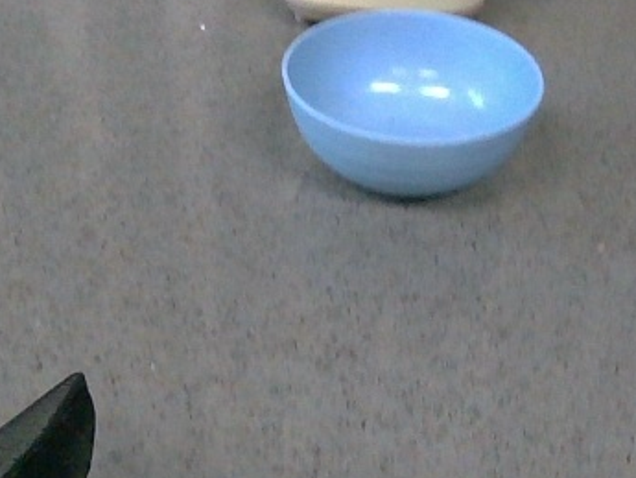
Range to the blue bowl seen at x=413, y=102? Approximately 43.0 centimeters.
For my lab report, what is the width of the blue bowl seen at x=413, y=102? Approximately 12.4 centimeters.
